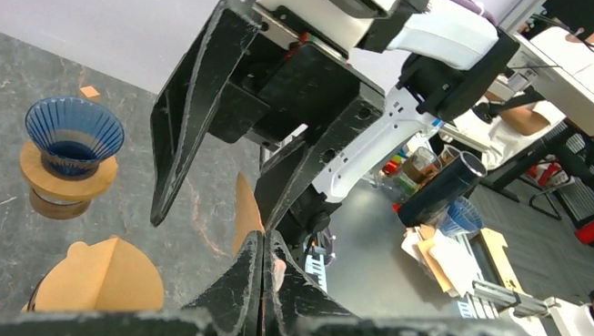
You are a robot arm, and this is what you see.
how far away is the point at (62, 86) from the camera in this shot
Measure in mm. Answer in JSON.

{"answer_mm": 691}

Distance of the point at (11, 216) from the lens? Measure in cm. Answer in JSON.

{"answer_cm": 49.1}

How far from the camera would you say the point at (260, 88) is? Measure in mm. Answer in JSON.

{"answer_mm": 236}

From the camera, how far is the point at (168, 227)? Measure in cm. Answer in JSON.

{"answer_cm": 60.9}

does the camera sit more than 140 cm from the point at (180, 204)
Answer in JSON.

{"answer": false}

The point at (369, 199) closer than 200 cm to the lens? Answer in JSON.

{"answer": true}

